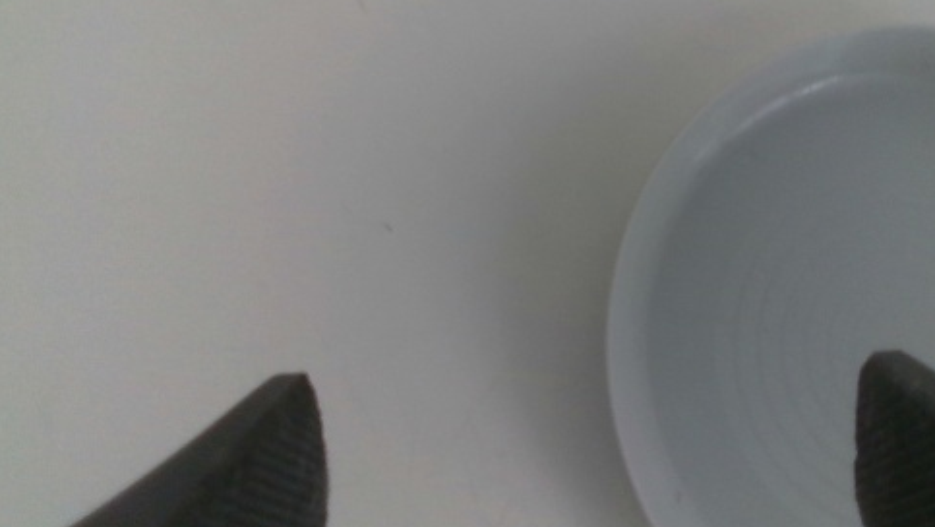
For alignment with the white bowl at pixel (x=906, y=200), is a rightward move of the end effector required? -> Yes.
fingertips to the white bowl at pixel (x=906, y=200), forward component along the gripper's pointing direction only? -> 14.0 centimeters more.
